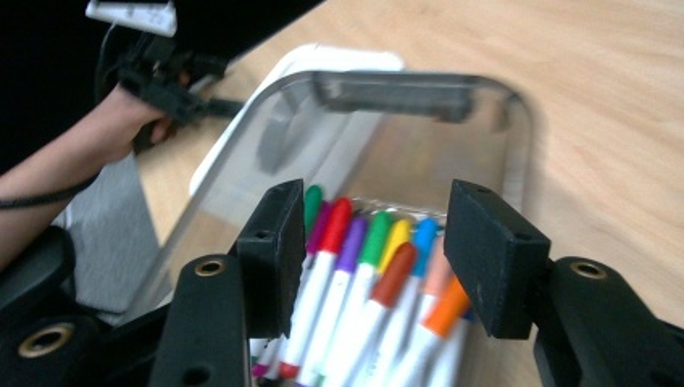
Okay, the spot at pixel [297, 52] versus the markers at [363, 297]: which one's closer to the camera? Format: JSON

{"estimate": "markers at [363, 297]"}

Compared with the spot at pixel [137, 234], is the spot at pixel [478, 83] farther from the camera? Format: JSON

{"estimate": false}

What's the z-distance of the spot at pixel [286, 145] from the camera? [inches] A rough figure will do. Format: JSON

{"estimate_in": 14}

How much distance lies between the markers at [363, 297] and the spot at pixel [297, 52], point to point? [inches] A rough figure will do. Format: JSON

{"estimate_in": 13}

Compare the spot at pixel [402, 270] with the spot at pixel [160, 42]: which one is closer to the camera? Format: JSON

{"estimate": "spot at pixel [402, 270]"}

